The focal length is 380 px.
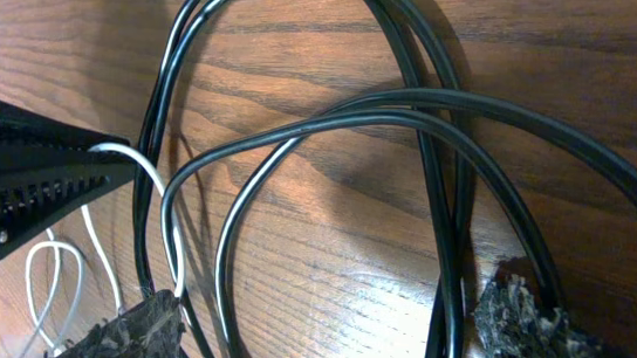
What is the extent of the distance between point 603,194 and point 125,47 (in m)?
0.216

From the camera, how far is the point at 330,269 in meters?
0.127

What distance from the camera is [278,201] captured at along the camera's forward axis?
0.140 m

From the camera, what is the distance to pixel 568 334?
0.067m

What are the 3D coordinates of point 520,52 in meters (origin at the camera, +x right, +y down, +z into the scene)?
(0.047, -0.030, 0.089)

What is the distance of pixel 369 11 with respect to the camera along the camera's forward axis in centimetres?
11.2

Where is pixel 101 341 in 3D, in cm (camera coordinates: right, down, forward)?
(-4.1, 3.1, 7.1)

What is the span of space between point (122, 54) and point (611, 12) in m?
0.211

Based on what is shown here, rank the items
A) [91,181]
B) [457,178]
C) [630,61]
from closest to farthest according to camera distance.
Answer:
[630,61]
[457,178]
[91,181]

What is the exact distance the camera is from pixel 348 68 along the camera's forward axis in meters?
0.118

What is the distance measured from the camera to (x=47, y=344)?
321 millimetres

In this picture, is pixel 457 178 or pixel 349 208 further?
pixel 349 208

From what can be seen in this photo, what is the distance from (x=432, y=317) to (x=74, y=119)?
0.253m

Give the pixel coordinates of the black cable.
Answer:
[301,131]

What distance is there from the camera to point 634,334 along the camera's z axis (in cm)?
7.8

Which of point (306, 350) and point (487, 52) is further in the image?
point (306, 350)

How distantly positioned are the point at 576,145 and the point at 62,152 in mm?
187

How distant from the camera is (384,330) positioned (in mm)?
115
